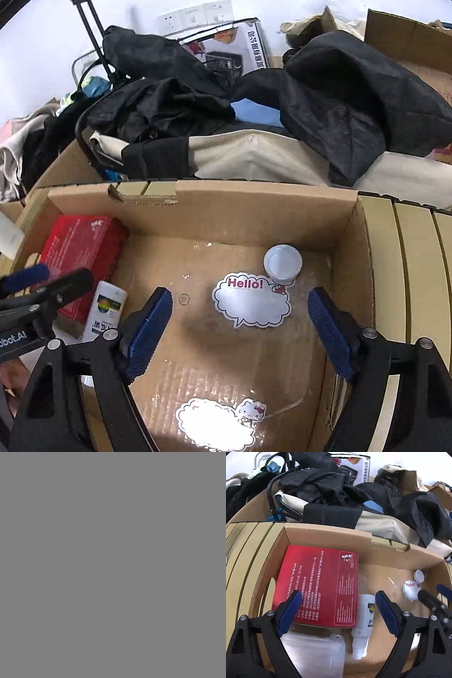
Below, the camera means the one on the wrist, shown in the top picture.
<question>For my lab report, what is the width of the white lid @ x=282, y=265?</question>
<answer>3.0 cm.</answer>
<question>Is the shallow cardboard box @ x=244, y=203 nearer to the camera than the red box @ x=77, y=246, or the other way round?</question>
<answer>The shallow cardboard box.</answer>
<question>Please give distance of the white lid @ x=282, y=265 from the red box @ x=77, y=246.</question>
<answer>19.2 cm.</answer>
